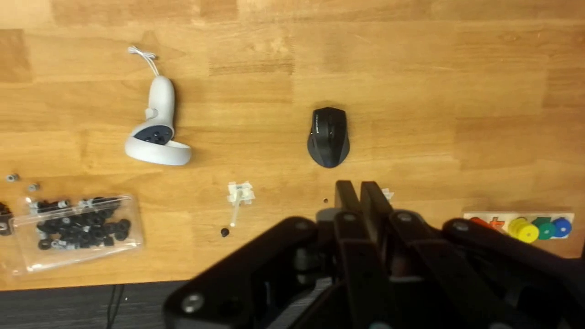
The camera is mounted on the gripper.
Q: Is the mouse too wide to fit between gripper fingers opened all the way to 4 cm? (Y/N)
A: Y.
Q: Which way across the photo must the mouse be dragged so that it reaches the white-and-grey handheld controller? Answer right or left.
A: Left.
